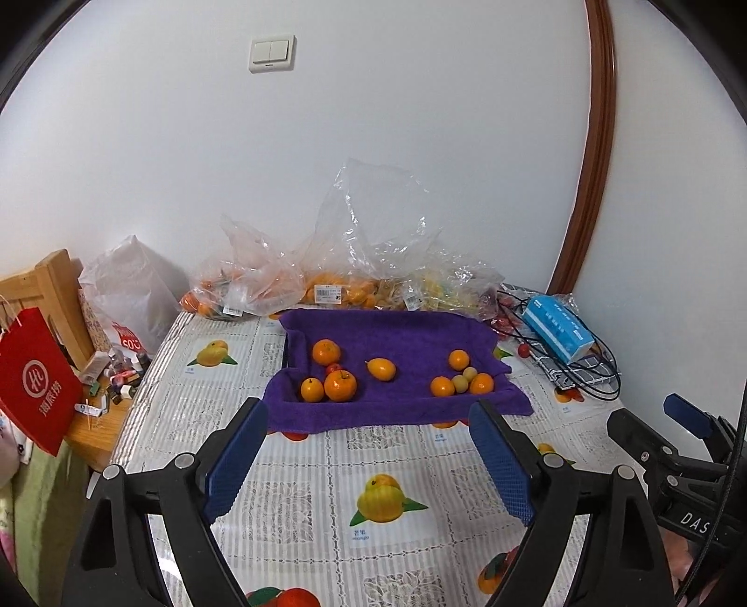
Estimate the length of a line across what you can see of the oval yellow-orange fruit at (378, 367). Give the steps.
True span: about 4.4 cm
Opposite edges: (368, 362), (394, 375)
Apparent span = sqrt((394 - 368)^2 + (375 - 362)^2) = 29 px
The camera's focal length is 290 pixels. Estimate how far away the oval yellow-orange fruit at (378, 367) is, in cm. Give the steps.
Distance = focal length * true span / apparent span = 290 * 4.4 / 29 = 44.0 cm
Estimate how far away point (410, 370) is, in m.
0.447
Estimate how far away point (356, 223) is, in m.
0.367
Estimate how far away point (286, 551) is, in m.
0.215
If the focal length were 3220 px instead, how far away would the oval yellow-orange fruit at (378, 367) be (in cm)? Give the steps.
Distance = focal length * true span / apparent span = 3220 * 4.4 / 29 = 488.6 cm
